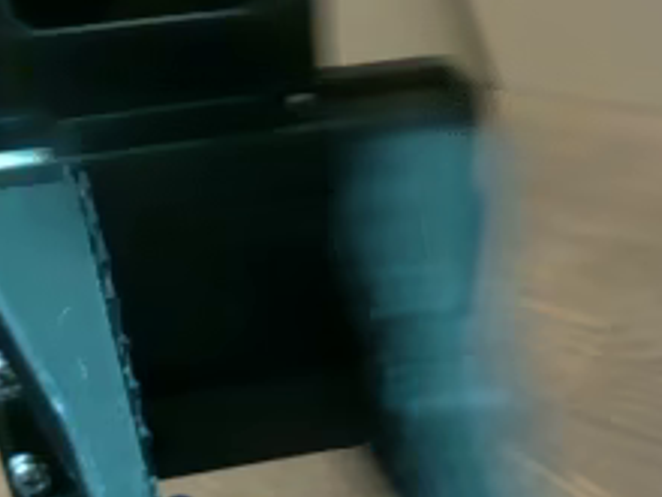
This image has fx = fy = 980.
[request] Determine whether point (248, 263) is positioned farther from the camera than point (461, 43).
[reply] no
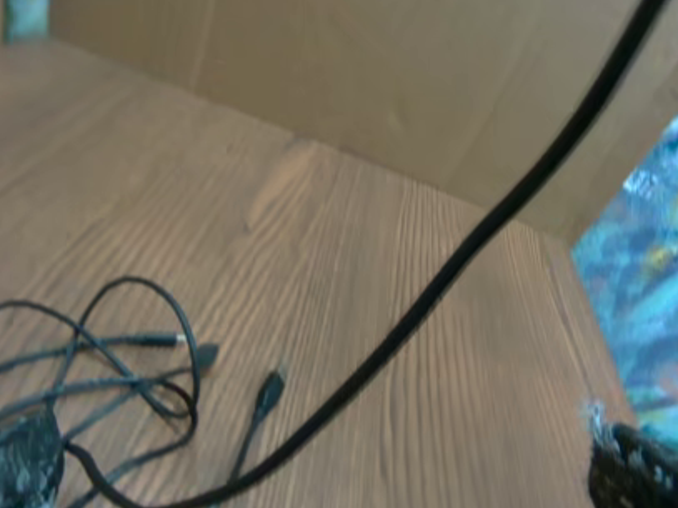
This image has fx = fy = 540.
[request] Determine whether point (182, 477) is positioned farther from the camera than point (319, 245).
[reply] no
